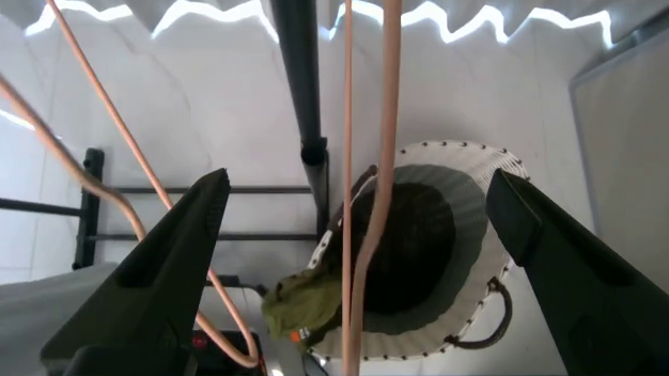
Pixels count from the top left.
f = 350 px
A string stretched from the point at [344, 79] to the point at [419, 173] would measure 18.4 in.
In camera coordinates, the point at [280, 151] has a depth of 43.3 in.
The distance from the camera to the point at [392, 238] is 40.5 in.
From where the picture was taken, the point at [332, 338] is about 26.0 in away.
